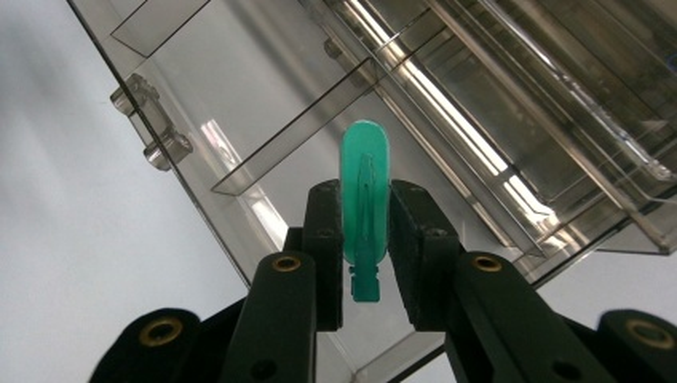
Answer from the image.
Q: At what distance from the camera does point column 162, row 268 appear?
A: Estimated at 7.8 inches.
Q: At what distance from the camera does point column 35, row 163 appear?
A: Estimated at 8.7 inches.
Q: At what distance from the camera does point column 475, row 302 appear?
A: Estimated at 2.5 inches.
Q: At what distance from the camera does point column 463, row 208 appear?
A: Estimated at 6.8 inches.
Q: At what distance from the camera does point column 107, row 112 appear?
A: Estimated at 8.6 inches.
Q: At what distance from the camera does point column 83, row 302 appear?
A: Estimated at 8.0 inches.
